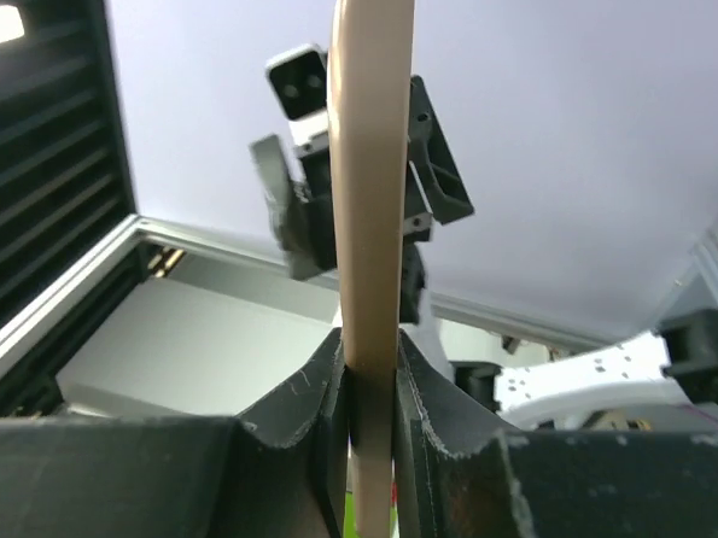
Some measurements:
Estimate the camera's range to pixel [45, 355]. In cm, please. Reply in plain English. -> The camera is 212.0 centimetres from pixel [45, 355].
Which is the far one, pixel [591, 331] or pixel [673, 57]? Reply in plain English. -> My answer is pixel [591, 331].
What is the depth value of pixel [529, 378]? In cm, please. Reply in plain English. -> Its depth is about 54.9 centimetres.
